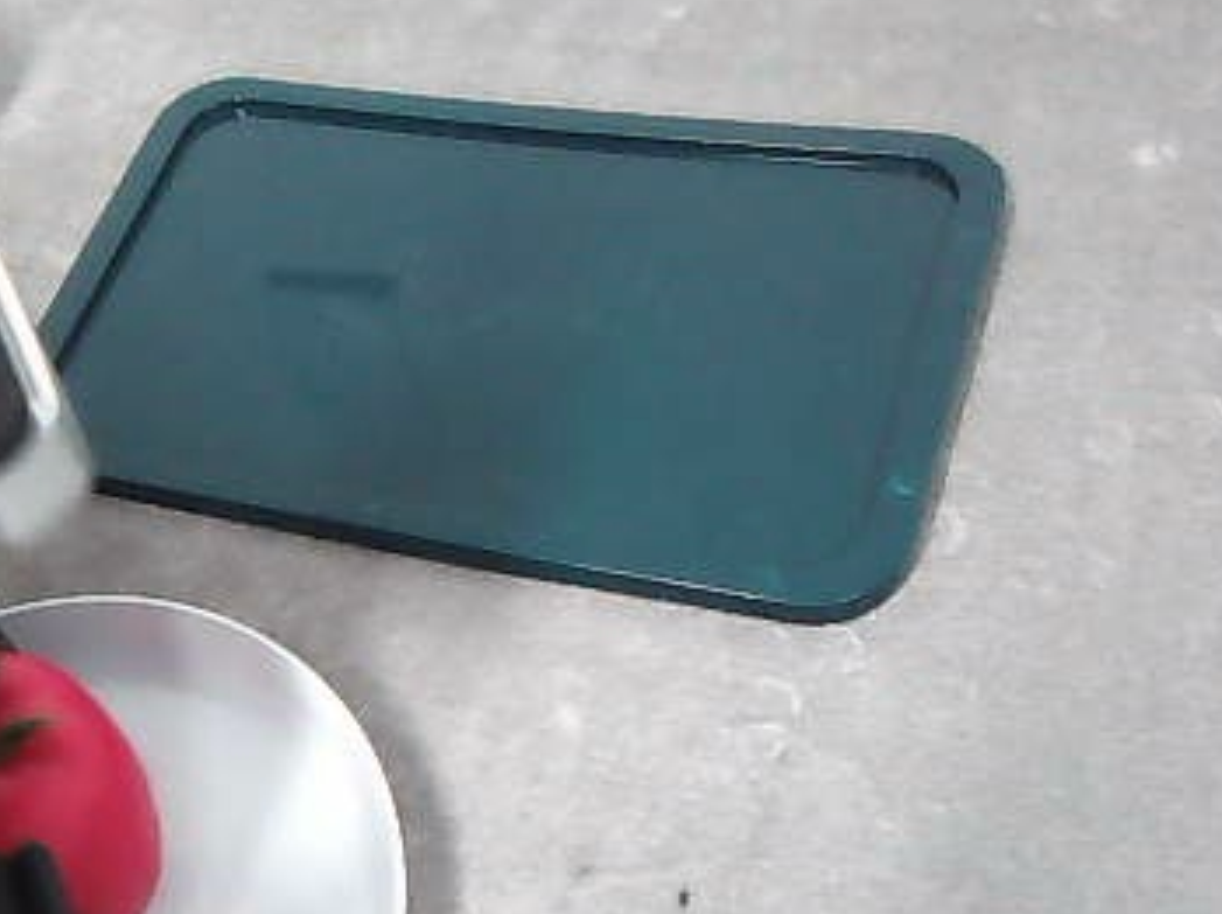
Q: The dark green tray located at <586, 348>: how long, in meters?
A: 0.269 m
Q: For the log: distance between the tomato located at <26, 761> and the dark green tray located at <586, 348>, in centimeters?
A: 21.2 cm
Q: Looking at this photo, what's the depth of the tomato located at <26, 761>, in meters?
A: 0.322 m
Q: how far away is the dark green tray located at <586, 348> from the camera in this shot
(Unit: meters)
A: 0.447 m
